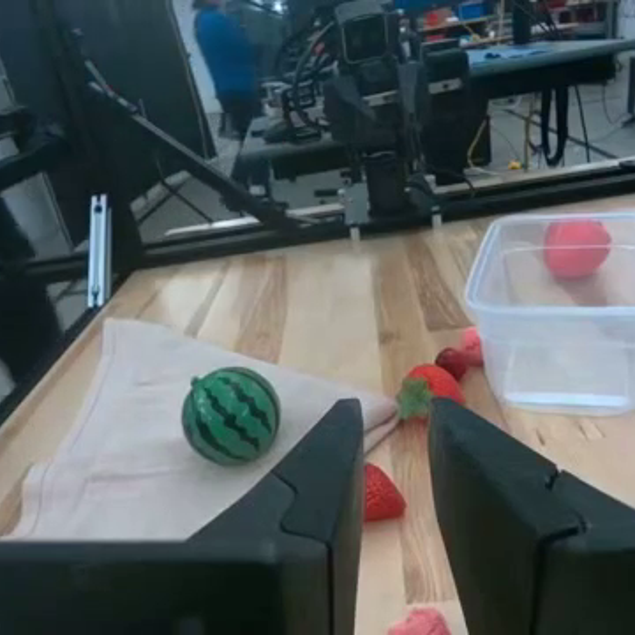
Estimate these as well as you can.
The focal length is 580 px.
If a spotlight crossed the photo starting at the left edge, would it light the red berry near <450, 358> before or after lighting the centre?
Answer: after
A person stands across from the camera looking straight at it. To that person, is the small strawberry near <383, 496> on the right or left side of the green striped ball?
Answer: left
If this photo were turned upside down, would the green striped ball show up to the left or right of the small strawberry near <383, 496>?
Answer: right
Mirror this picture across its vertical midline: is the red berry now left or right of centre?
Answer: left
